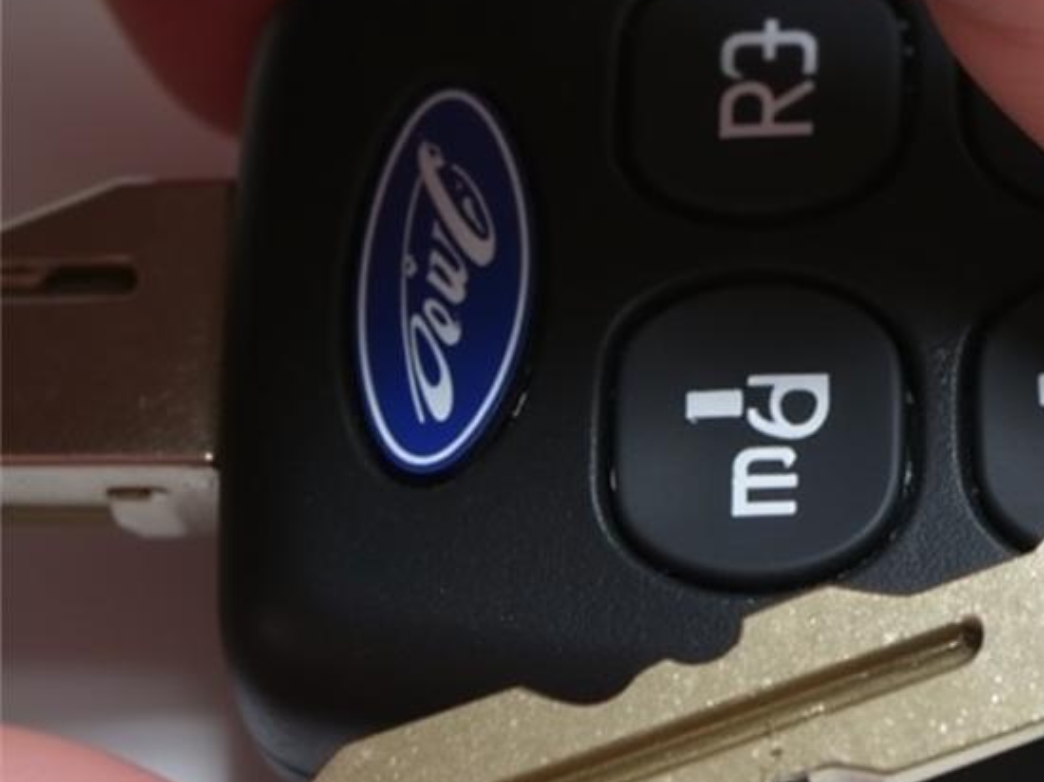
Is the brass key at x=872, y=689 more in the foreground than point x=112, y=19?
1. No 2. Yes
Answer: 2. Yes
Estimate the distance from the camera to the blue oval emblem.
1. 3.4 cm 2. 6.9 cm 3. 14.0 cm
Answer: 3. 14.0 cm
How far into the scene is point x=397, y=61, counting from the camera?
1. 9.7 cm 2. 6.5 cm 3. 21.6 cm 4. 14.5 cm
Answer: 4. 14.5 cm
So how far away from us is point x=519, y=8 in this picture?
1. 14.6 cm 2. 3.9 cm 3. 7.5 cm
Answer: 1. 14.6 cm
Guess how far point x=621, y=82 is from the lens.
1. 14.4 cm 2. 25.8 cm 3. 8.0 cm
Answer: 1. 14.4 cm
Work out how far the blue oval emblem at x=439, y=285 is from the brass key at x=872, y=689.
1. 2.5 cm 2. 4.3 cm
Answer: 1. 2.5 cm
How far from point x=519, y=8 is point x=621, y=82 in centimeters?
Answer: 0.5 cm
